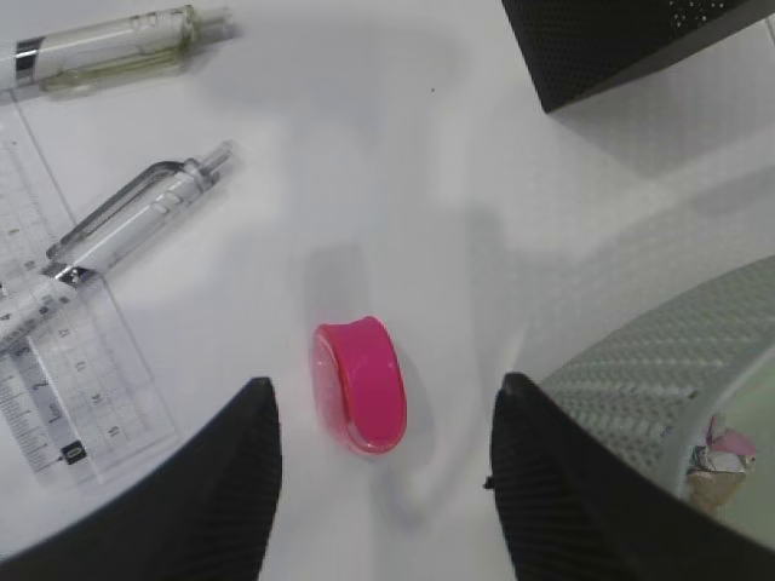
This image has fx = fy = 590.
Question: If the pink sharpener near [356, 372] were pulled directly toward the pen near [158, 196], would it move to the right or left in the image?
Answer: left

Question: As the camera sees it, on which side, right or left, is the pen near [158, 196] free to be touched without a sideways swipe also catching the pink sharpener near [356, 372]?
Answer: left

